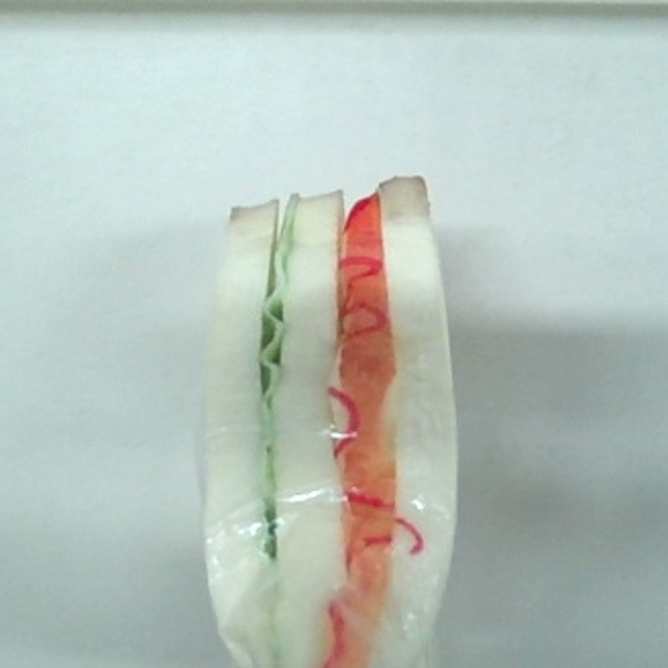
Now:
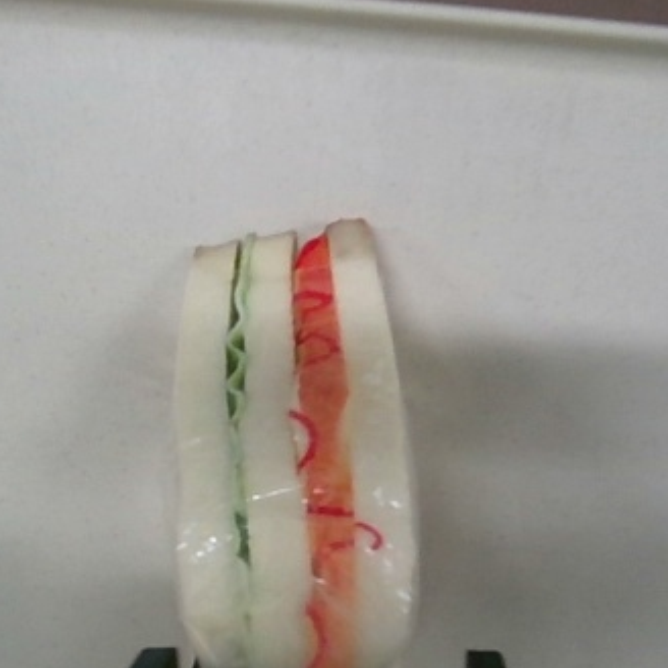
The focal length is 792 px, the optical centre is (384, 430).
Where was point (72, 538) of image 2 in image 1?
[185, 472]
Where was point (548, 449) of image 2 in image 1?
[591, 368]
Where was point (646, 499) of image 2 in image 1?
out of view
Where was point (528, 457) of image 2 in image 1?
[573, 376]
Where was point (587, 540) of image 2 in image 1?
[629, 447]
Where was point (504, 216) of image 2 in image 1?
[541, 167]
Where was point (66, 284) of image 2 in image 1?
[171, 252]
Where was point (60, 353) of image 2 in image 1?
[169, 312]
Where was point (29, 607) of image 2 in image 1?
[152, 534]
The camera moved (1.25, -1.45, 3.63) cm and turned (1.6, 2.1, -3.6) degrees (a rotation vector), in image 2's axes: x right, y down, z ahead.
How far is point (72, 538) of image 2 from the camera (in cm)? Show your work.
Match in image 1: (185, 472)
Lens distortion: small
Without the rotation = (185, 472) rotated by (-1.6, -2.1, 3.6) degrees = (151, 481)
Disparity in x = 151 - 72 = 79 px
Pixels from centre = 151 - 384 = -233 px
Depth = (focal length * move right - pixels from centre * move ahead) / disparity = (792 * 1.25 - (-233) * 3.63) / 79 = (990 - (-845.79)) / 79 = 1835.79 / 79 = 23.2 cm
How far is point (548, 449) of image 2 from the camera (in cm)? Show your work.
Match in image 1: (591, 368)
Lens distortion: small
Without the rotation = (591, 368) rotated by (-1.6, -2.1, 3.6) degrees = (563, 403)
Disparity in y = 403 - 449 = -46 px
Pixels from centre = 403 - 430 = -27 px
Depth = (focal length * move down - pixels from centre * move ahead) / disparity = (792 * (-1.45) - (-27) * 3.63) / (-46) = (-1148.4 - (-98.01)) / (-46) = -1050.39 / (-46) = 22.8 cm
